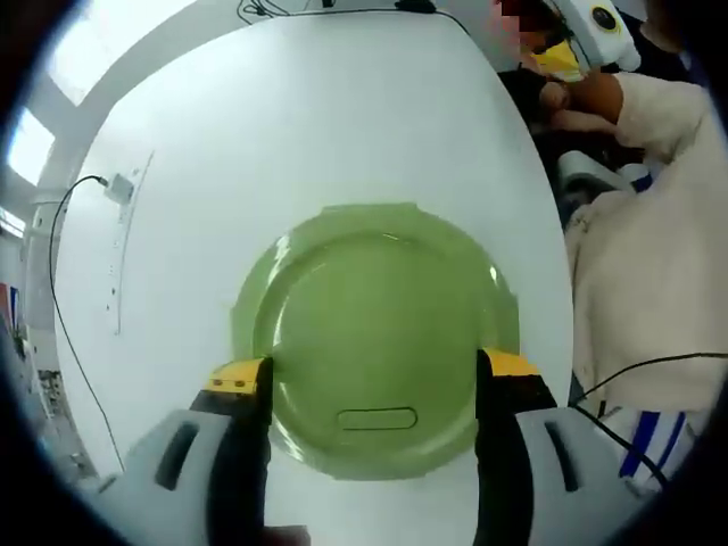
How far off is the point at column 271, row 287 from whoever took this picture? (Unit: cm) No need to be exact. Digits only.
12
From the camera's point of view, is the point at column 539, row 176 or the point at column 274, row 346 farther away?
point at column 539, row 176
Tell me: the point at column 402, row 249 or the point at column 504, row 248, which is nearer the camera?
point at column 402, row 249
What's the camera depth reading for the point at column 303, row 347? (Unit: cm) No need to be exact. Digits only.
12
What's the depth to the point at column 355, row 259? (Unit: cm) No need to be exact. Digits only.
13
Please estimate how far the point at column 271, row 287 lies from the point at column 539, row 176. (Unit: cm) No need to be exact. Digits only.
29
